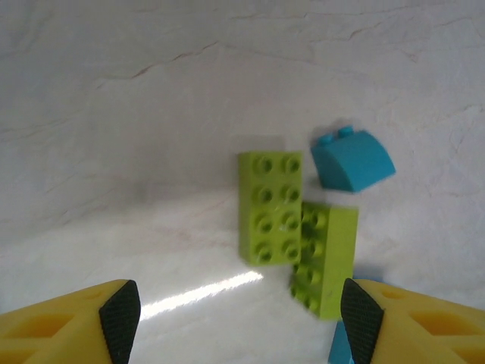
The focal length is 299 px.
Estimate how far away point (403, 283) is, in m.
0.221
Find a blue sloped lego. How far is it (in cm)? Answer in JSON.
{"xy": [353, 159], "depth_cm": 16.9}
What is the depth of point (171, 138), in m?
0.163
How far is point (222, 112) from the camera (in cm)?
17.1
